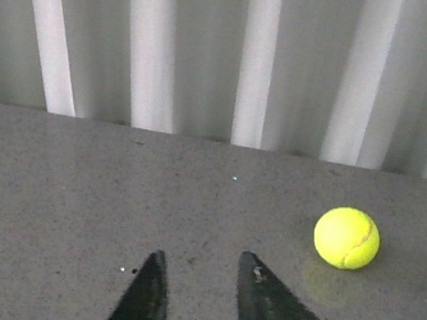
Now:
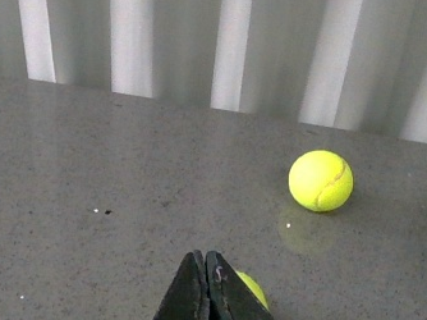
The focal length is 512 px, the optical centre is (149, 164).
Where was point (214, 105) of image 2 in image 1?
[235, 142]
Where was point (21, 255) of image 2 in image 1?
out of view
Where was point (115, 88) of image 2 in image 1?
[135, 124]
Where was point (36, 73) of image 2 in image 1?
[55, 107]
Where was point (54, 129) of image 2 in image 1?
[76, 173]
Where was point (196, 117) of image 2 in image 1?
[217, 156]
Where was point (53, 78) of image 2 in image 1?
[72, 113]
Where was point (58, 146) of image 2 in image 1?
[81, 193]
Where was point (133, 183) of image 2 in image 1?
[158, 237]
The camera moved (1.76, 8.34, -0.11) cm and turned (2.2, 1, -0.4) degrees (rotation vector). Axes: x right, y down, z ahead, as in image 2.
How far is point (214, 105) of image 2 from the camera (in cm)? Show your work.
In image 1: (235, 142)
Lens distortion: small
Without the rotation = (235, 142) rotated by (-2.2, -1, 0.4) degrees = (226, 162)
Shift in y = 162 − 105 = 57 px
Pixels from centre = 162 − 164 = -2 px
Depth = (focal length × move down − pixels from centre × move ahead) / shift = (512 × 8.34 − (-2) × (-0.11)) / 57 = (4270.08 − 0.22) / 57 = 4269.86 / 57 = 74.9 cm
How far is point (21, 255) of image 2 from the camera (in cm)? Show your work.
In image 1: out of view, so can't triangulate
Depth ≈ 47.9 cm
